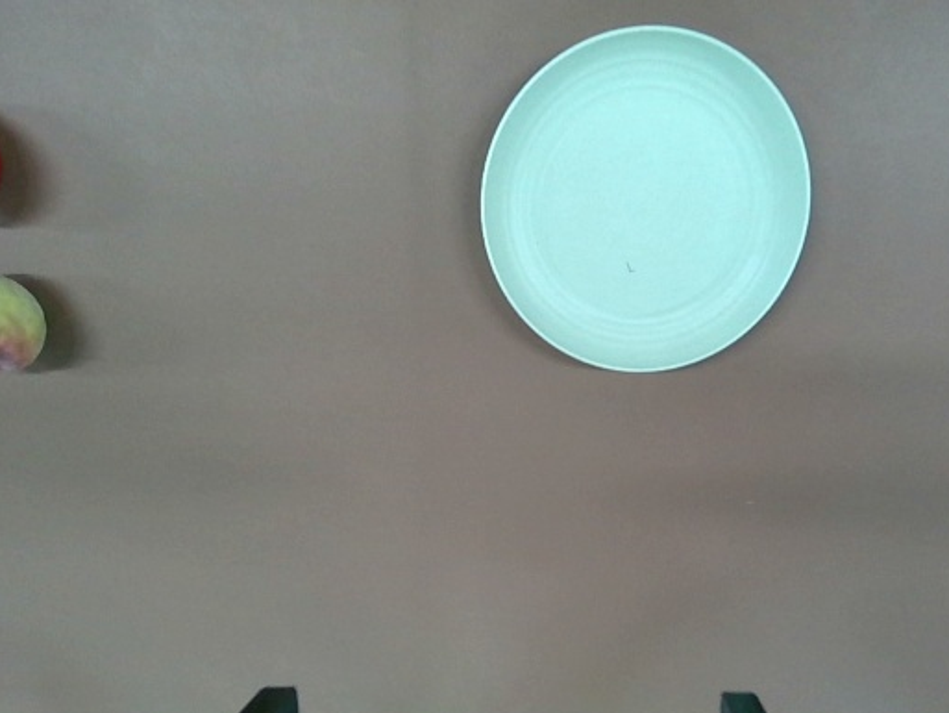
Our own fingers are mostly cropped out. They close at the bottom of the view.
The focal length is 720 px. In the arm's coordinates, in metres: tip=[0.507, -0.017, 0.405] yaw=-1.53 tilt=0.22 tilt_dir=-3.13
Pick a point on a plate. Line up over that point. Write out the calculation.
Plate: pixel (646, 180)
Spot straight below the gripper: (545, 349)
Gap right in the image ≈ 0.074 m
Gap up in the image ≈ 0.120 m
Image right, in the arm's axes = (cos(yaw), sin(yaw)) = (cos(-1.53), sin(-1.53)) = (0.041, -0.999)
Image up, in the arm's axes = (-sin(yaw), cos(yaw)) = (0.999, 0.041)
Move = gap right × image right + gap up × image up = 0.074 × (0.041, -0.999) + 0.120 × (0.999, 0.041) = (0.123, -0.069) m
New position = tip + move = (0.507, -0.017) + (0.123, -0.069) = (0.630, -0.086) m
Distance to move = √(0.123² + (-0.069)²) = 0.141 m
Lined up before moving (within 0.02 m)? 0.141 ≥ 0.02, so no
